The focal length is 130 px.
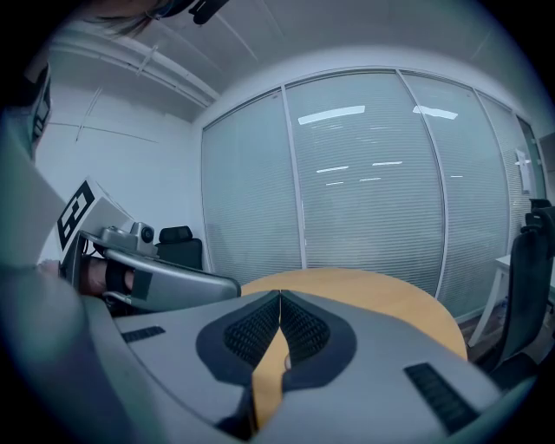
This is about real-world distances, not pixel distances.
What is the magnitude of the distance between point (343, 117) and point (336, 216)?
0.745m

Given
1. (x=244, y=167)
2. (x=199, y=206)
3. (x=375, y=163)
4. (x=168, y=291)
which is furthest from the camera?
(x=199, y=206)

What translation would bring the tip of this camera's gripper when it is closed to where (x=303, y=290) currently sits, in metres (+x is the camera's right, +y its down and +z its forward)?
(0.128, 0.286, 0.531)

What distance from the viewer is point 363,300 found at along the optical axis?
463mm

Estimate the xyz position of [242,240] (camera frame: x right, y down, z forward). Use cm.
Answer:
(-34.2, 14.2, 116.5)

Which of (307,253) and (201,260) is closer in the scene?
(307,253)

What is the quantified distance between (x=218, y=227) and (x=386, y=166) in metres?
1.506

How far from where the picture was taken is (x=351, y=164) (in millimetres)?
781

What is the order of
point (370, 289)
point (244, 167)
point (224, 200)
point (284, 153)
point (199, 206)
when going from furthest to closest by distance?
point (199, 206) > point (224, 200) > point (244, 167) > point (284, 153) > point (370, 289)

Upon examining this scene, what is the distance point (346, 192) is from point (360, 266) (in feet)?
1.749

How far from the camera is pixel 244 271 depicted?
119.3cm

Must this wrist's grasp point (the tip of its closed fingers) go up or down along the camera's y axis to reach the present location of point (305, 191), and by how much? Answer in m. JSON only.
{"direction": "up", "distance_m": 0.299}

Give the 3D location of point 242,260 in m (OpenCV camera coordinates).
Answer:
(-0.354, 0.336, 1.188)

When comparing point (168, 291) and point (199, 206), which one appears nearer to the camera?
point (168, 291)

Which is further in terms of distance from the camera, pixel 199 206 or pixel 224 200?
pixel 199 206

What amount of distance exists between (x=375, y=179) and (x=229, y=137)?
133.2 cm

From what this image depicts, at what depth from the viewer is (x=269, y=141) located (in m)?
0.980

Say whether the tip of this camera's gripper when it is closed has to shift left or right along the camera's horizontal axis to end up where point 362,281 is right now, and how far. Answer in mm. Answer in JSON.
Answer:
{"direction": "right", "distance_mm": 461}

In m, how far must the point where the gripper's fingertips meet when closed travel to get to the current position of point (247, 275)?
1.201

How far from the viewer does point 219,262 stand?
1.307 metres

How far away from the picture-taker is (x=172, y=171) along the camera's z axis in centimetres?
117.9

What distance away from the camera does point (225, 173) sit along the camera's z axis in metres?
1.170

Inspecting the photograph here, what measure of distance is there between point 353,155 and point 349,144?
9.0 centimetres

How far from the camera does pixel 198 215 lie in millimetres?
1333

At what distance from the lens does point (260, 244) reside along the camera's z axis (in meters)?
1.099

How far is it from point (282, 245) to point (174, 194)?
4.321 feet

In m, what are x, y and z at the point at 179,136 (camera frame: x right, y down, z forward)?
(-1.245, -1.095, 1.196)
